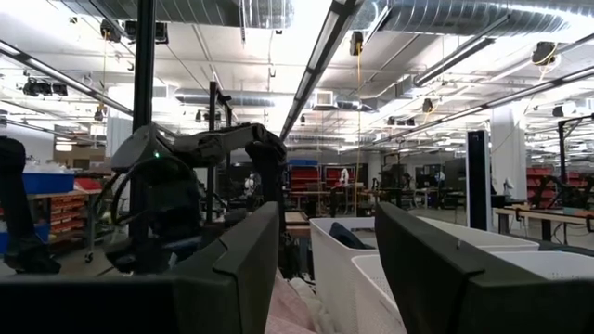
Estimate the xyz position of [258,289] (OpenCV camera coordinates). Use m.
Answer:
(-0.010, 0.033, 0.079)

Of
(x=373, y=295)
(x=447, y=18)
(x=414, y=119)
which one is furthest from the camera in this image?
(x=414, y=119)

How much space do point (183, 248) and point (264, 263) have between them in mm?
350

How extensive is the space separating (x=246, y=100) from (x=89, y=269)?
334.0 cm

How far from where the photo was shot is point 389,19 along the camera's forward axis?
2.611 meters

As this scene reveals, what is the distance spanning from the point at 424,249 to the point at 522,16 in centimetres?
334.2

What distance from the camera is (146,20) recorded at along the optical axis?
0.798m

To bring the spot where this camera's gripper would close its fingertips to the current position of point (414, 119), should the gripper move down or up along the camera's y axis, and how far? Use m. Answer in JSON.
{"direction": "up", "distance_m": 0.882}

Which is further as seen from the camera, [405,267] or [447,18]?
[447,18]

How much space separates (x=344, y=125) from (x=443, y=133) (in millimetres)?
1799

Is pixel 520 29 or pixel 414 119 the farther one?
pixel 414 119

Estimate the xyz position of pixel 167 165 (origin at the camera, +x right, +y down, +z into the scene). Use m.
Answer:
(-0.180, 0.000, 0.417)

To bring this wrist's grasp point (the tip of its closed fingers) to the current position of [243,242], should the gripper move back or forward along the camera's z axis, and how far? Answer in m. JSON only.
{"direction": "back", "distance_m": 0.037}

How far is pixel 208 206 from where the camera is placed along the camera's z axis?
7.675ft

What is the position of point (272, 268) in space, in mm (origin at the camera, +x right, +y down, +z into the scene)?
(-8, 33, 97)

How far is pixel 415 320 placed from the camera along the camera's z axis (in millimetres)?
77

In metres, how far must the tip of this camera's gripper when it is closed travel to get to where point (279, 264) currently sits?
0.686

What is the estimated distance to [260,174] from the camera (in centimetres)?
72.6

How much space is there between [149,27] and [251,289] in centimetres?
92.2

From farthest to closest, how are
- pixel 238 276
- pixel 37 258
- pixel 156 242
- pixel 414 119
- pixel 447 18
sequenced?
pixel 414 119 > pixel 447 18 > pixel 37 258 > pixel 156 242 > pixel 238 276

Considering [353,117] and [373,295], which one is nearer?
[373,295]

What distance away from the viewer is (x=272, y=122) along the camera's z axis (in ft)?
18.201

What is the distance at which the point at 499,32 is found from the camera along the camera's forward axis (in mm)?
2717

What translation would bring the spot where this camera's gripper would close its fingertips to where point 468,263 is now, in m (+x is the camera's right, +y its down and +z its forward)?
(0.025, 0.002, -0.047)

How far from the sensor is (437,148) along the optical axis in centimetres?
549.9

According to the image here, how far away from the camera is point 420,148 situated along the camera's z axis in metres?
5.517

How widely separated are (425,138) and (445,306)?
19.578 feet
